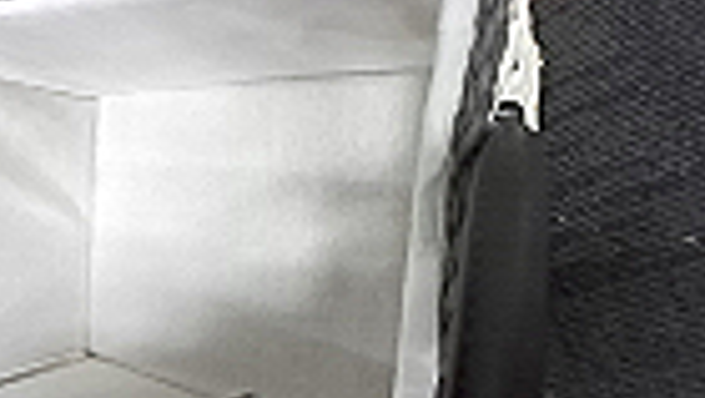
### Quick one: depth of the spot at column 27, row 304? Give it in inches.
The spot at column 27, row 304 sits about 13.2 inches away.

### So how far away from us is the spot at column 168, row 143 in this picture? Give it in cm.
About 34.5 centimeters from the camera.

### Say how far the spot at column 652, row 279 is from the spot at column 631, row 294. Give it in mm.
They're about 13 millimeters apart.

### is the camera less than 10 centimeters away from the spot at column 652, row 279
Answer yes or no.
No

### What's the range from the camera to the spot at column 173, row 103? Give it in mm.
Close to 339 millimeters.

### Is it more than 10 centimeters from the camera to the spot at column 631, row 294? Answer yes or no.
Yes

